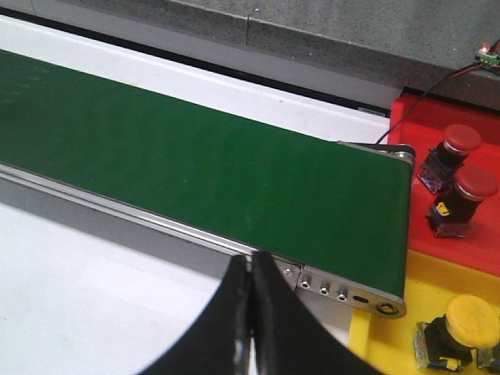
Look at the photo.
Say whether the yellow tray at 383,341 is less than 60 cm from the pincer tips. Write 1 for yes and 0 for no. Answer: 1
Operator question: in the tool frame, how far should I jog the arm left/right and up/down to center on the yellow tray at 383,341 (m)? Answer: 0.111 m to the right and 0.174 m down.
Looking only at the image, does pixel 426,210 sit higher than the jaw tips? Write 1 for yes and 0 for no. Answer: 1.
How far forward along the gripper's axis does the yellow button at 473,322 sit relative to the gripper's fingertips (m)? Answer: 0.118 m.
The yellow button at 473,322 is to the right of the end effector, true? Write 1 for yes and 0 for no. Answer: 1
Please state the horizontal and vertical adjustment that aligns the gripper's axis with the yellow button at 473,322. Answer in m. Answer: 0.150 m to the right and 0.115 m down.
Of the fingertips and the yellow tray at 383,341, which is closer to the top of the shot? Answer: The fingertips.
